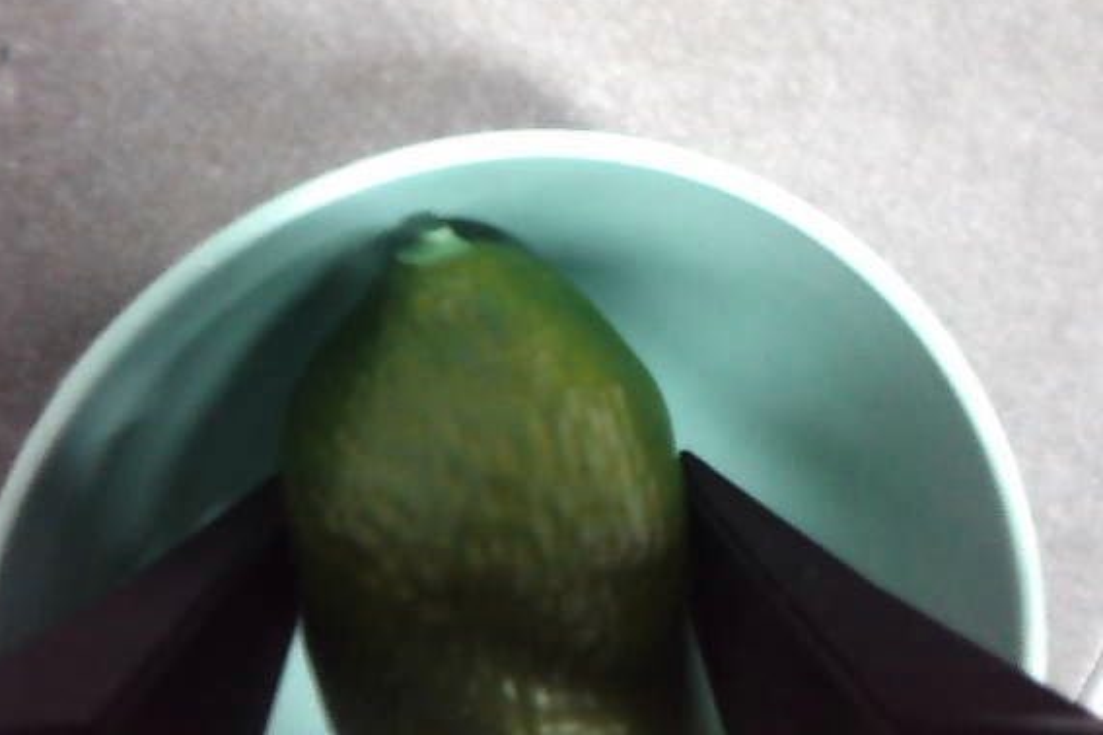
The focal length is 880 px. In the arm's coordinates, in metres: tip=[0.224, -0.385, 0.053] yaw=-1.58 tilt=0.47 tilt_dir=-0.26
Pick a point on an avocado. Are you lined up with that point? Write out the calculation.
Avocado: at (485, 473)
Going straight down, the gripper lands at: (502, 481)
Offset right in the image ≈ -0.007 m
Offset up in the image ≈ 0.006 m
Image right, in the arm's axes = (cos(yaw), sin(yaw)) = (cos(-1.58), sin(-1.58)) = (-0.009, -1.000)
Image up, in the arm's axes = (-sin(yaw), cos(yaw)) = (1.000, -0.009)
Move = offset right × image right + offset up × image up = -0.007 × (-0.009, -1.000) + 0.006 × (1.000, -0.009) = (0.006, 0.007) m
Target = tip + move = (0.224, -0.385) + (0.006, 0.007) = (0.230, -0.378) m
Distance to move = √(0.006² + 0.007²) = 0.009 m
Lined up (within 0.02 m)? 0.009 < 0.02, so yes
